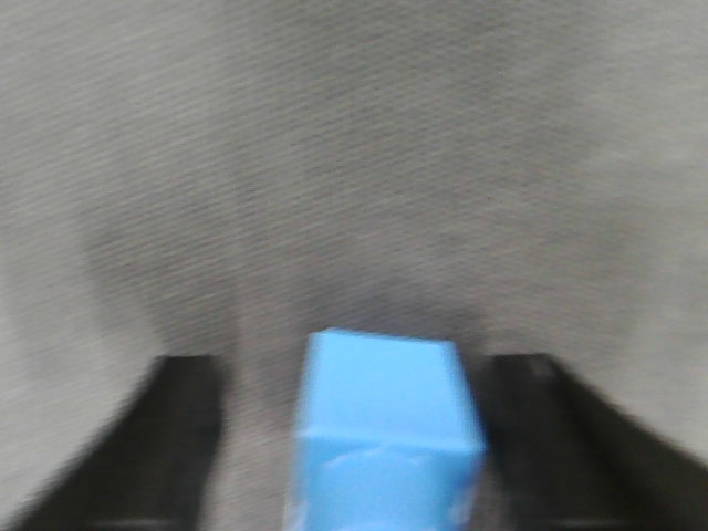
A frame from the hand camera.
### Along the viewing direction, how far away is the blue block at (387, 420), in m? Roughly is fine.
0.09 meters.

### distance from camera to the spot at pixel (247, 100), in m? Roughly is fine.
0.12 meters.

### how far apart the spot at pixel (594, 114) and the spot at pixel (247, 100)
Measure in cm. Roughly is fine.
7 centimeters.

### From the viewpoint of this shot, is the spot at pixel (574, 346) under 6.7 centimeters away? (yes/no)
No.

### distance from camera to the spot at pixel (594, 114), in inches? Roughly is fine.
5 inches.

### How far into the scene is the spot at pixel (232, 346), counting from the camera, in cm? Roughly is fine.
14 centimeters.

